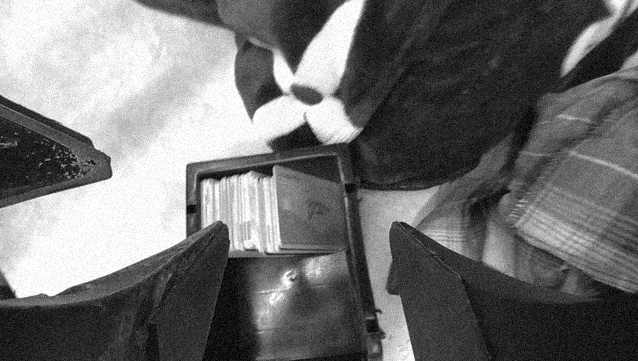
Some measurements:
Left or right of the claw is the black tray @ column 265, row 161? left
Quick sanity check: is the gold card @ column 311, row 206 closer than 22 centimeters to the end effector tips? yes
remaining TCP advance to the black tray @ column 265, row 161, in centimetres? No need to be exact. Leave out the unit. 8
